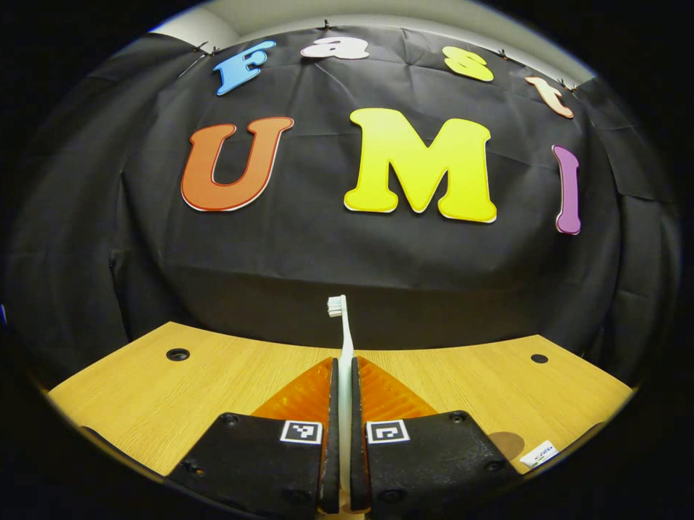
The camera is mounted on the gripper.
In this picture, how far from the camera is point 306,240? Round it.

0.44 metres

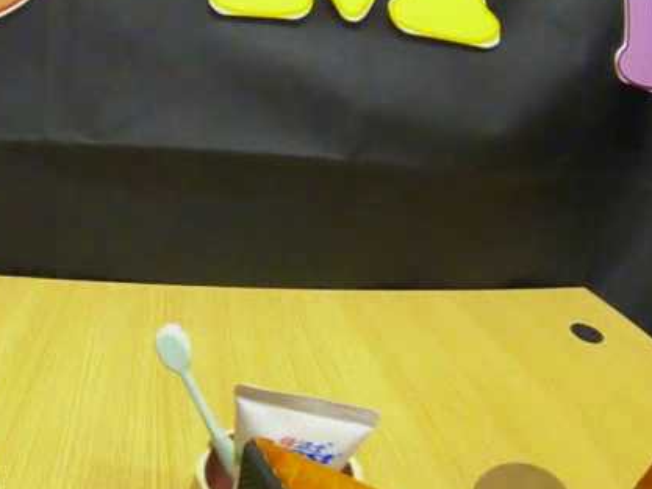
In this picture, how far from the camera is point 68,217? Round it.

0.46 metres

